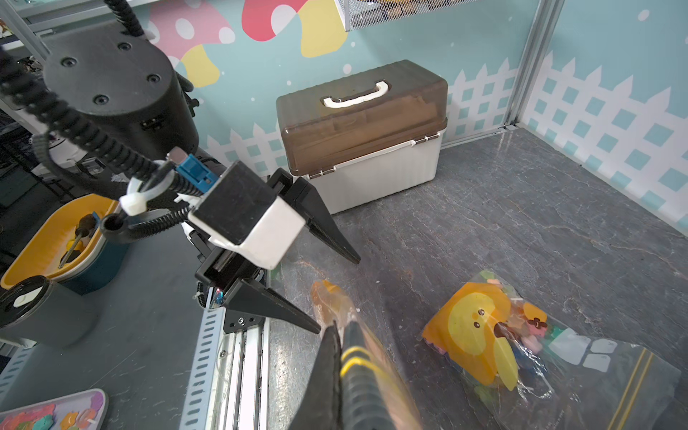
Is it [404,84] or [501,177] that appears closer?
[404,84]

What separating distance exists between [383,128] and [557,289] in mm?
381

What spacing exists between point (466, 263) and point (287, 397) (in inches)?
13.97

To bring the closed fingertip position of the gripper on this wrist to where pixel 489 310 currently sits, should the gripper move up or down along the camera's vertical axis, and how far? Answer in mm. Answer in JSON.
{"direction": "down", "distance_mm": 83}

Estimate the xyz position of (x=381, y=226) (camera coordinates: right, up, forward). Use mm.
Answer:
(93, -37, 523)

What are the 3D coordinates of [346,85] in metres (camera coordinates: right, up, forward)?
(0.017, 0.239, 0.504)

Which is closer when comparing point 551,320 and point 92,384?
point 551,320

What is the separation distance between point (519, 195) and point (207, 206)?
60.5cm

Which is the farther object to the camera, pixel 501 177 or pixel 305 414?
pixel 501 177

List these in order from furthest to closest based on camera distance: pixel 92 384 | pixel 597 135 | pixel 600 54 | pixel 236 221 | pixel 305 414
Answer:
1. pixel 597 135
2. pixel 600 54
3. pixel 92 384
4. pixel 236 221
5. pixel 305 414

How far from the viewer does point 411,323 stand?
38.3cm

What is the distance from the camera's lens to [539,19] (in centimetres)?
56.8

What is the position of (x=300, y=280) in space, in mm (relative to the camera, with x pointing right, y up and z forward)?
(-73, -131, 466)

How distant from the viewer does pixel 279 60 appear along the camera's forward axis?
53.5cm

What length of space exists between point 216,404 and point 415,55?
75.1 centimetres

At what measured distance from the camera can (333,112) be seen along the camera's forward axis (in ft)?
1.402

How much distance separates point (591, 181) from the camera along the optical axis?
507 mm

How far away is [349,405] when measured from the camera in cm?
6.1

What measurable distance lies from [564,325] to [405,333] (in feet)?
0.689

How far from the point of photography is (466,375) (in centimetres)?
32.7

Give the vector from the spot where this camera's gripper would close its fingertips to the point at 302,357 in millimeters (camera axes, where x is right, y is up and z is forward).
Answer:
(-57, -167, 281)

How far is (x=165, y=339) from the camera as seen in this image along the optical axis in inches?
16.87

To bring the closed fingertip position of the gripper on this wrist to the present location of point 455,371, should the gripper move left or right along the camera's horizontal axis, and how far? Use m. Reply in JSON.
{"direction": "right", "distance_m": 0.162}

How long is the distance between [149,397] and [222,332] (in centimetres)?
12.3

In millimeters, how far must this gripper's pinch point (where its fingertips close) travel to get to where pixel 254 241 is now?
60

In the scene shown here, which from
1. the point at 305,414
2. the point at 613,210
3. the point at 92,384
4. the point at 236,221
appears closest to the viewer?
the point at 305,414

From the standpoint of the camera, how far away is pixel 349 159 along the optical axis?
46.8 centimetres
